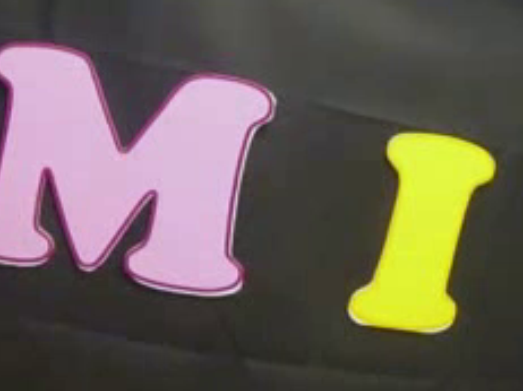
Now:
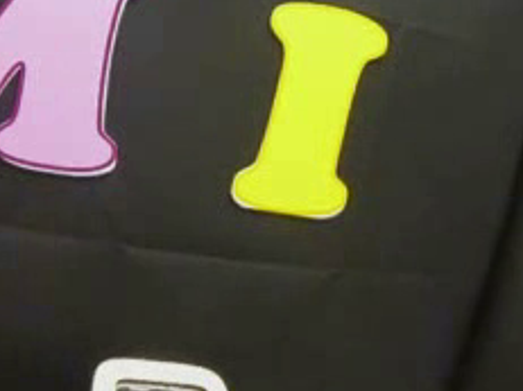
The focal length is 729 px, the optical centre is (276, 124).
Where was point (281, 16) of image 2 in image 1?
[397, 146]
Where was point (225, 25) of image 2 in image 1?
[345, 156]
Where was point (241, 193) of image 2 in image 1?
[358, 311]
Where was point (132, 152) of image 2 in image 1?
[257, 274]
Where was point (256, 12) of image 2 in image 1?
[374, 142]
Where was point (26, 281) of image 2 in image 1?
[153, 390]
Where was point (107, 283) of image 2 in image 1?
out of view
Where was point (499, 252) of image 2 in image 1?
out of view
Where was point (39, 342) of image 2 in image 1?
out of view
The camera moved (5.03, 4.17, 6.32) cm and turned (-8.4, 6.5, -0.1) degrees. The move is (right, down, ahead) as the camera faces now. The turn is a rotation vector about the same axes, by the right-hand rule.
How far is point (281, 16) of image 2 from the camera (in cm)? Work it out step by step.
Same point in image 1: (397, 146)
Lens distortion: too large to triangulate
Estimated depth ~ 95.2 cm
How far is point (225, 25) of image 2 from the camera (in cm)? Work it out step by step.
Same point in image 1: (345, 156)
Lens distortion: too large to triangulate
Estimated depth ~ 93.1 cm
